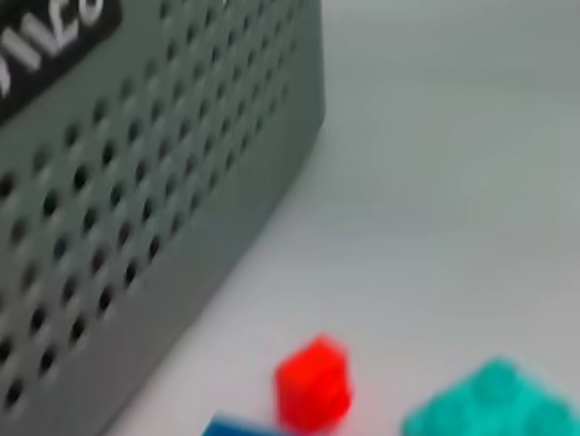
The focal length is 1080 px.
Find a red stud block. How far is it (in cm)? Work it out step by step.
Location: (313, 390)
Edge pixels: (278, 391), (348, 380)
Apparent span = sqrt((348 - 278)^2 + (391 - 380)^2) = 71 px
True span: about 1.7 cm
Depth = focal length * true span / apparent span = 1080 * 1.7 / 71 = 25.9 cm
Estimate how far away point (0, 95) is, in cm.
20.3
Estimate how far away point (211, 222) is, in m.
0.285
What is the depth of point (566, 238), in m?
0.315
